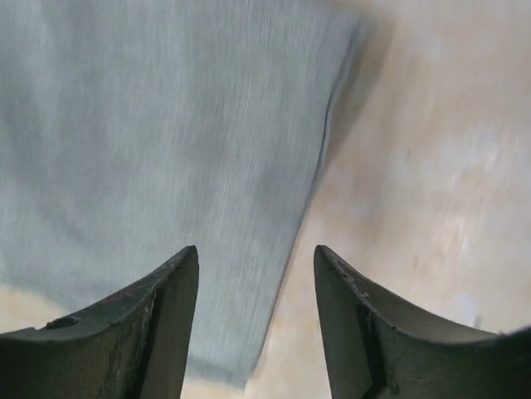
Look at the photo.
1. Please find the distance between the grey cloth pouch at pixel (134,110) and the gripper's fingertips. Roughly is fine.
approx. 0.12 m
